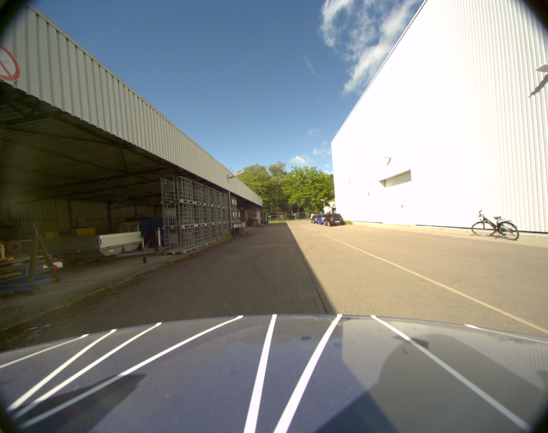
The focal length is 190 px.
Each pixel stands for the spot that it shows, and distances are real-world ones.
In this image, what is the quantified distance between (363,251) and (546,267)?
4614mm

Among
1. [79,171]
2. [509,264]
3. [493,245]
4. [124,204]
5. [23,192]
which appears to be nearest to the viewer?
[509,264]

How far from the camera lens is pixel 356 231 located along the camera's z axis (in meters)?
16.0

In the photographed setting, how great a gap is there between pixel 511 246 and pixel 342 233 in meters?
9.20

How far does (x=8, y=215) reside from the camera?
1313cm

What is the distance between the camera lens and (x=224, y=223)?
1470cm

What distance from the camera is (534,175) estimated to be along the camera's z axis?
24.6 feet

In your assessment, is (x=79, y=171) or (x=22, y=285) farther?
(x=79, y=171)

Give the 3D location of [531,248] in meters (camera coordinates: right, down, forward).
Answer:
(8.42, 0.98, 6.33)

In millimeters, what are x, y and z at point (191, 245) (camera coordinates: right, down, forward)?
(-4643, 1495, 10728)

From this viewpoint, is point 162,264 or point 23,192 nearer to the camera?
point 162,264

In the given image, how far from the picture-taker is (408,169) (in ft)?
48.9

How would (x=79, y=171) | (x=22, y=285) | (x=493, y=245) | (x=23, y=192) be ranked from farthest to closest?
1. (x=23, y=192)
2. (x=79, y=171)
3. (x=493, y=245)
4. (x=22, y=285)

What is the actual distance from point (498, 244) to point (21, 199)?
27.6m

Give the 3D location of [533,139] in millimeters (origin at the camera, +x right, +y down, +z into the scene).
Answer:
(10039, -3066, 7472)

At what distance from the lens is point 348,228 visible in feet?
61.7

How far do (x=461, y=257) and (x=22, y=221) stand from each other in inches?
992

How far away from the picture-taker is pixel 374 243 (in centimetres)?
987

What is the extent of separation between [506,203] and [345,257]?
7959 mm

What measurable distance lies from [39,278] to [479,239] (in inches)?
573

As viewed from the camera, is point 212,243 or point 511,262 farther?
point 212,243

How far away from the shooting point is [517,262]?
5.21 m

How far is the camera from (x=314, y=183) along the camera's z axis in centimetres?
5231
